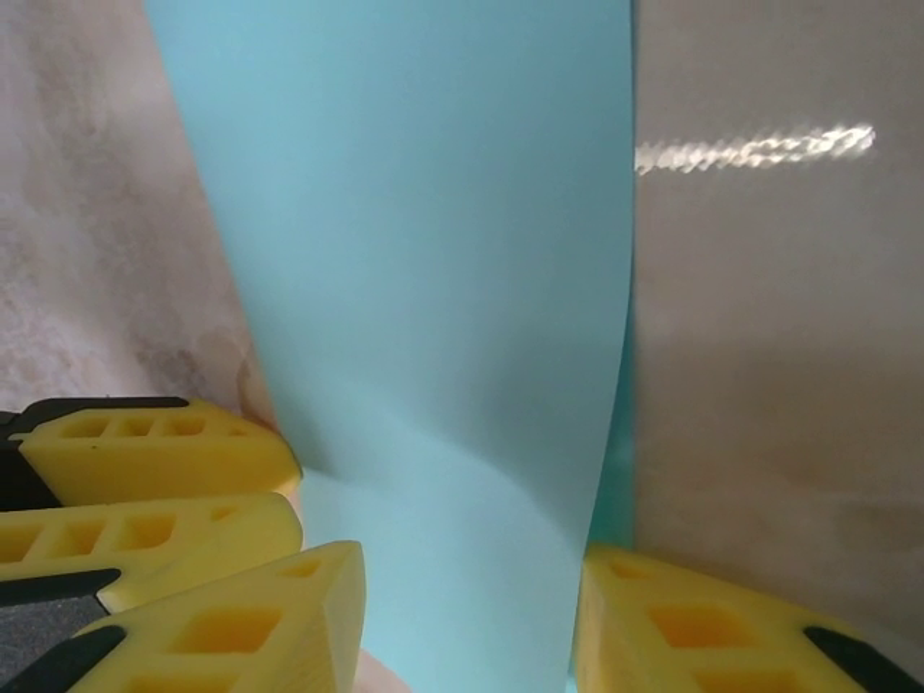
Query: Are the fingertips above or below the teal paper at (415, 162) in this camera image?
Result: below
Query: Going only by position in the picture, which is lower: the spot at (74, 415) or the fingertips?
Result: the fingertips
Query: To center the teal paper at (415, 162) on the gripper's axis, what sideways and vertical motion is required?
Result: 0.8 cm to the left; 6.1 cm up
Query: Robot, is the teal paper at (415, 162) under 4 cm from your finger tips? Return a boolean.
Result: false
